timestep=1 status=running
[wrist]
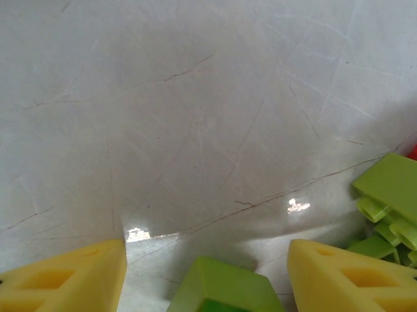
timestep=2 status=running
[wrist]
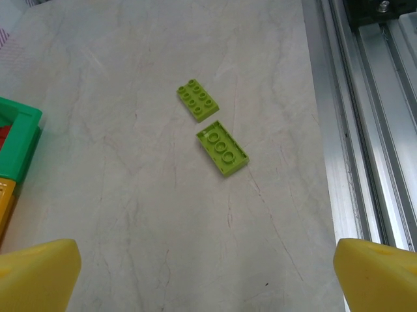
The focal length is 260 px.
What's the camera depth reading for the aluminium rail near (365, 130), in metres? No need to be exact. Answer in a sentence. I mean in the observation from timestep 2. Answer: From the look of it, the aluminium rail near (365, 130) is 0.25 metres from the camera.
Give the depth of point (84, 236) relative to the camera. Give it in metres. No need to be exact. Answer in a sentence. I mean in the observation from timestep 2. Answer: From the look of it, point (84, 236) is 0.29 metres from the camera.
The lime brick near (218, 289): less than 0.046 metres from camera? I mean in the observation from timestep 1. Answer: No.
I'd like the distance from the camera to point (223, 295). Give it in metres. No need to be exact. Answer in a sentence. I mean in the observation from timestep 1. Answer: From the look of it, point (223, 295) is 0.08 metres from the camera.
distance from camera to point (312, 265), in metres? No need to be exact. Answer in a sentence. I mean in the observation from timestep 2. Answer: The estimated depth of point (312, 265) from the camera is 0.21 metres.
